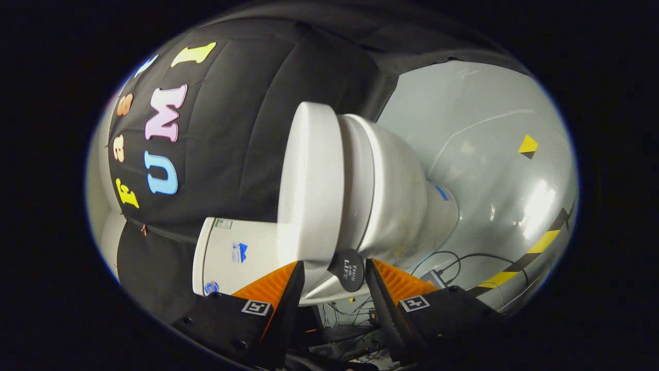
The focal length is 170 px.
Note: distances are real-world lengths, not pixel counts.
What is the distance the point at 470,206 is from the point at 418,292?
1.240 feet

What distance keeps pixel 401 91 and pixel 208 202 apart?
1188 millimetres

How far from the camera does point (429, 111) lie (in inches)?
17.45

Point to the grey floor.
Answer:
(489, 154)

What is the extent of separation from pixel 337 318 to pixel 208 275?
2.418ft

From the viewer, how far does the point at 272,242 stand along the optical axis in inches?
17.60

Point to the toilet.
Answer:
(396,190)

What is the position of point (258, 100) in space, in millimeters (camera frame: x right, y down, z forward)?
(-324, -453, 567)

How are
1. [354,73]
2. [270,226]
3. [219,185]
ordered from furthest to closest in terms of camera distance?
[219,185], [354,73], [270,226]

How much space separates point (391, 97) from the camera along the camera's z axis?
0.63m

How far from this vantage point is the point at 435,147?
0.43 m

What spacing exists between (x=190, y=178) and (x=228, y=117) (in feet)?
1.42

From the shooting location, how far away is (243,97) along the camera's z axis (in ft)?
1.75

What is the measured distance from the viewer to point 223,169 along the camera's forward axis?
0.71 metres

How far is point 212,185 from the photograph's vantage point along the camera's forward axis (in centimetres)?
73.3

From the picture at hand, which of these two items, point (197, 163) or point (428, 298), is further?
point (197, 163)

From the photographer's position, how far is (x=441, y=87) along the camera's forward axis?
1.240 feet

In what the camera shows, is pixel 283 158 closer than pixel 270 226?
No

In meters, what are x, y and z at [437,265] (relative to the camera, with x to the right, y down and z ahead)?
(0.286, 0.231, 0.356)
